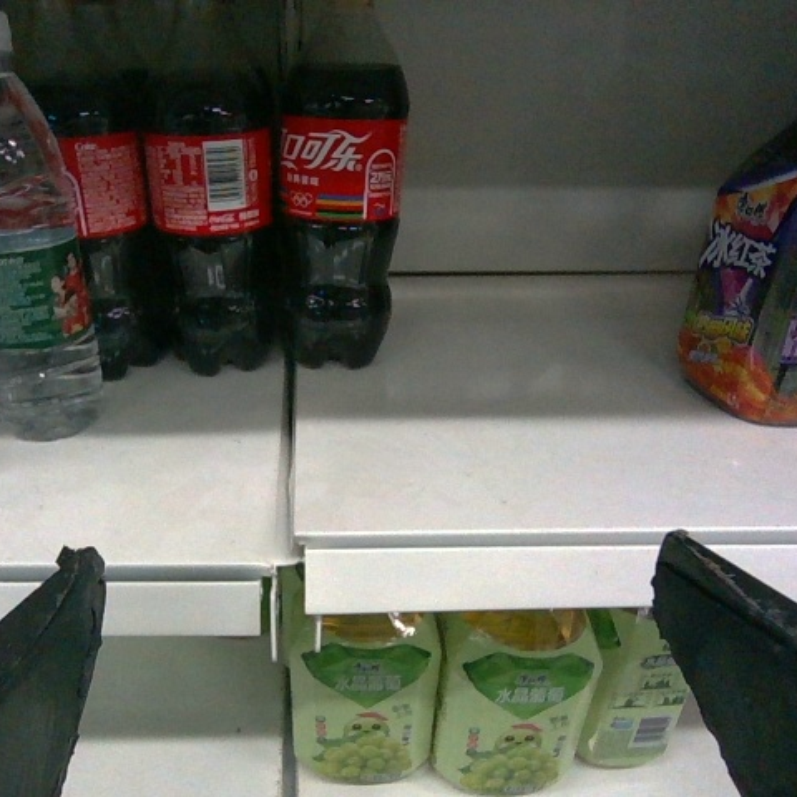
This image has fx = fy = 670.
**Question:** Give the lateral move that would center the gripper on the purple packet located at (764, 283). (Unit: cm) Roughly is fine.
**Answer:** 23 centimetres right

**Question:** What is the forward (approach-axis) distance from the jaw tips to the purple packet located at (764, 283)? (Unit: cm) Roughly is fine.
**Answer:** 28 centimetres

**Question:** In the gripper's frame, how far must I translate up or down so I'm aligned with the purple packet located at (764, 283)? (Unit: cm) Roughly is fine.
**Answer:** 5 centimetres down

